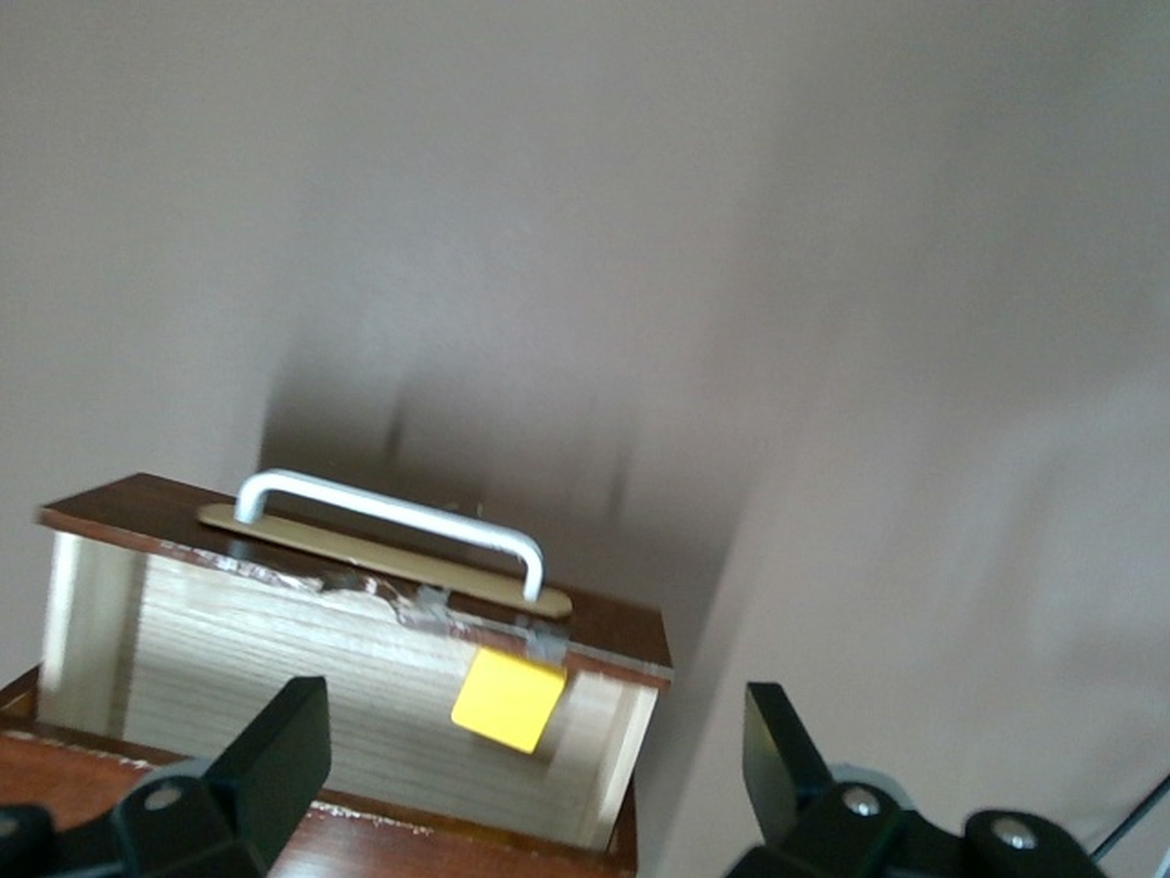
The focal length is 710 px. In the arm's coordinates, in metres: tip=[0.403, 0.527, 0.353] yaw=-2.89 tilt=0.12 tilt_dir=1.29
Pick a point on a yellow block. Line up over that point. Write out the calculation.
Yellow block: pixel (505, 703)
Going straight down, the gripper lands at: (601, 413)
Offset right in the picture ≈ -0.046 m
Offset up in the picture ≈ -0.127 m
Picture right, in the arm's axes = (cos(yaw), sin(yaw)) = (cos(-2.89), sin(-2.89)) = (-0.969, -0.249)
Picture up, in the arm's axes = (-sin(yaw), cos(yaw)) = (0.249, -0.969)
Move = offset right × picture right + offset up × picture up = -0.046 × (-0.969, -0.249) + (-0.127) × (0.249, -0.969) = (0.013, 0.135) m
New position = tip + move = (0.403, 0.527) + (0.013, 0.135) = (0.416, 0.662) m
Length of the move = √(0.013² + 0.135²) = 0.136 m
Lined up before the move (within 0.02 m)? 0.136 ≥ 0.02, so no
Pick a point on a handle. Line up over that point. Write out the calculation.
Handle: pixel (395, 511)
Going straight down, the gripper lands at: (601, 413)
Offset right in the picture ≈ -0.104 m
Offset up in the picture ≈ -0.025 m
Picture right, in the arm's axes = (cos(yaw), sin(yaw)) = (cos(-2.89), sin(-2.89)) = (-0.969, -0.249)
Picture up, in the arm's axes = (-sin(yaw), cos(yaw)) = (0.249, -0.969)
Move = offset right × picture right + offset up × picture up = -0.104 × (-0.969, -0.249) + (-0.025) × (0.249, -0.969) = (0.095, 0.050) m
New position = tip + move = (0.403, 0.527) + (0.095, 0.050) = (0.498, 0.577) m
Length of the move = √(0.095² + 0.050²) = 0.107 m
Lined up before the move (within 0.02 m)? 0.107 ≥ 0.02, so no
